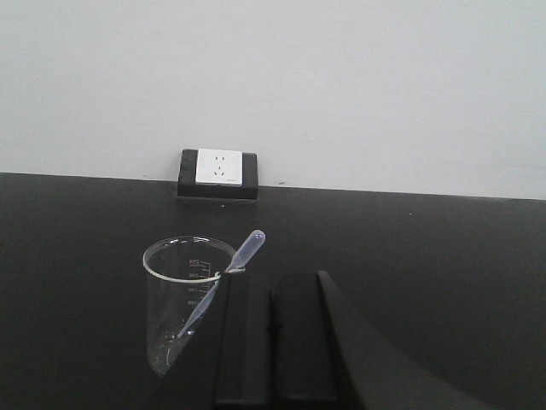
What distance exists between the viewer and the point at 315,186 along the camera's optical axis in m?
0.891

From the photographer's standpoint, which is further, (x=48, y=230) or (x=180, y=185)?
(x=180, y=185)

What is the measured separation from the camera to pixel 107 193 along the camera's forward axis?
75.7 cm

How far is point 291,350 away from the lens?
0.085 meters

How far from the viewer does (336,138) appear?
863 mm

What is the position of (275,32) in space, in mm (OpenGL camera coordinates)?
(8, 295, -786)

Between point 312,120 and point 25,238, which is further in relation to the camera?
point 312,120

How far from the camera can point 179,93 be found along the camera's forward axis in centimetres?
80.0

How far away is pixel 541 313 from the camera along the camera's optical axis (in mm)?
490

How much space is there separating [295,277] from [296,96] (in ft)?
2.453

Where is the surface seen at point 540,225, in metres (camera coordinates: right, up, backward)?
(0.498, -0.064, -0.786)

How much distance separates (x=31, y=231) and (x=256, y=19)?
0.516 metres

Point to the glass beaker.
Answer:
(166, 299)

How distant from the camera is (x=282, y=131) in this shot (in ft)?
2.775

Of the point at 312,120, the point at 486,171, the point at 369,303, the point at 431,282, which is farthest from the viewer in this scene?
the point at 486,171

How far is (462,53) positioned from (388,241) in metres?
0.437

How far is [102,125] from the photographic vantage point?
804 mm

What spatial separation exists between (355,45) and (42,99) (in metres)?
0.592
